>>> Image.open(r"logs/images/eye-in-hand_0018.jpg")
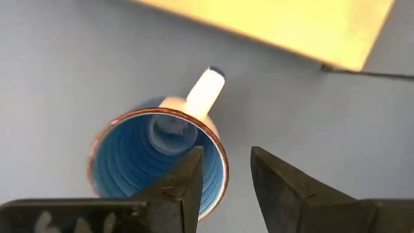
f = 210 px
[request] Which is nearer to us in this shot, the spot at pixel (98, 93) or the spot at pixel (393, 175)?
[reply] spot at pixel (98, 93)
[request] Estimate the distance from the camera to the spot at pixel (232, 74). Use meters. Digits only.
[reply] 0.216
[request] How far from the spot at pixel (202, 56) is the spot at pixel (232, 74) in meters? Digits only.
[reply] 0.036
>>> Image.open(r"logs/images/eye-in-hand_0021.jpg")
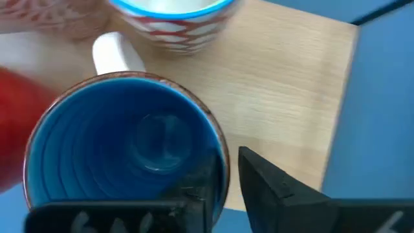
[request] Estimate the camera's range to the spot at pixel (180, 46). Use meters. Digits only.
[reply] 0.133
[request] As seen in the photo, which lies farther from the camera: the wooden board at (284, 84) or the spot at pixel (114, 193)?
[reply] wooden board at (284, 84)
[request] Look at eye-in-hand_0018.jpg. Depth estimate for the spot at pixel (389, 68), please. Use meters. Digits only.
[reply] 0.221
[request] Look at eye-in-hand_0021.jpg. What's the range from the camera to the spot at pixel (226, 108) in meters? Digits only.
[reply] 0.194
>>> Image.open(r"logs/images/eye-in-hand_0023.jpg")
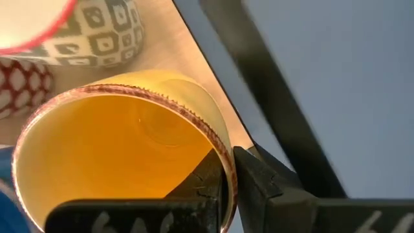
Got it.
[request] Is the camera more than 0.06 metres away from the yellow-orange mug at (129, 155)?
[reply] Yes.
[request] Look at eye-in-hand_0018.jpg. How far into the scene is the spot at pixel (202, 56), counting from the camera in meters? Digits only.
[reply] 0.210
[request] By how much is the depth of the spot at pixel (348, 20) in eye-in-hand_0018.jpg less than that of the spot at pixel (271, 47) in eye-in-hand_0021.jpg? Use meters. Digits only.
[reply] 0.030
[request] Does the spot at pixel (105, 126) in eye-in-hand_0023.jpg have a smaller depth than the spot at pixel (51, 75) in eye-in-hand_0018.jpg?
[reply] Yes.
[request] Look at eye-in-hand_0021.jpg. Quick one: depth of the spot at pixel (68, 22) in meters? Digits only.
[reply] 0.138
